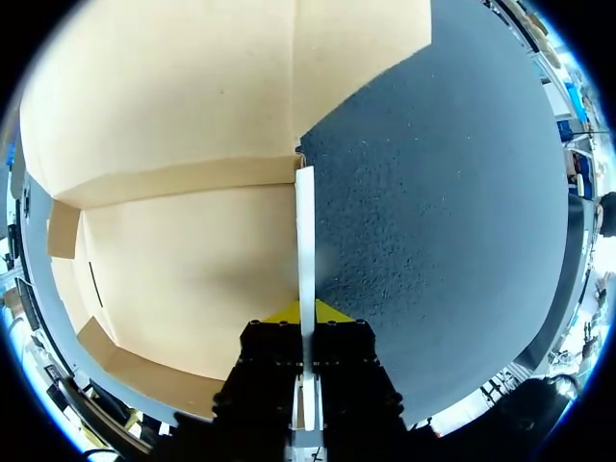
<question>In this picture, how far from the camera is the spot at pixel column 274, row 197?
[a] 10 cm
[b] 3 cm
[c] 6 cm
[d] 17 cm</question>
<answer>a</answer>
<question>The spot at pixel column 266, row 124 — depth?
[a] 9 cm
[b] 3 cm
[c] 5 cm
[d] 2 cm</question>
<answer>a</answer>
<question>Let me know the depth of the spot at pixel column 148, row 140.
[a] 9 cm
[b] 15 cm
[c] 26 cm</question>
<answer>a</answer>
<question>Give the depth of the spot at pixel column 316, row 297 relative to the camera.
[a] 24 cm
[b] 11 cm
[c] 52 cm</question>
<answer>b</answer>
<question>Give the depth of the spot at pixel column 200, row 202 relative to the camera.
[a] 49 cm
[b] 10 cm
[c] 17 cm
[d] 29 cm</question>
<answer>b</answer>
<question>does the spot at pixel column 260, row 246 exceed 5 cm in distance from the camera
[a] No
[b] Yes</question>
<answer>b</answer>
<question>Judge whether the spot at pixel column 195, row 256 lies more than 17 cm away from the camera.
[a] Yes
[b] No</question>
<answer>b</answer>
